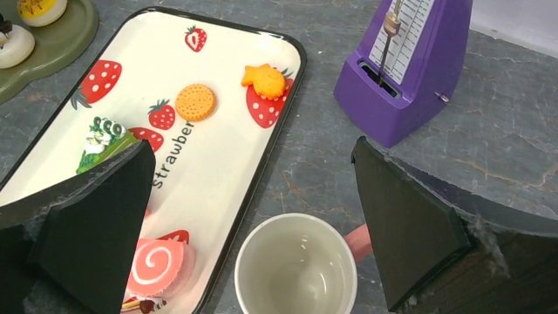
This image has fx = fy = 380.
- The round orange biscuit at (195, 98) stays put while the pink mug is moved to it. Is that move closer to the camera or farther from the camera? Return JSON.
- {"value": "farther"}
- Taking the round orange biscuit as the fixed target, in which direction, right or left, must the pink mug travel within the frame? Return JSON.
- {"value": "left"}
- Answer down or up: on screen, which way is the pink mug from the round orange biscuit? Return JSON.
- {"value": "down"}
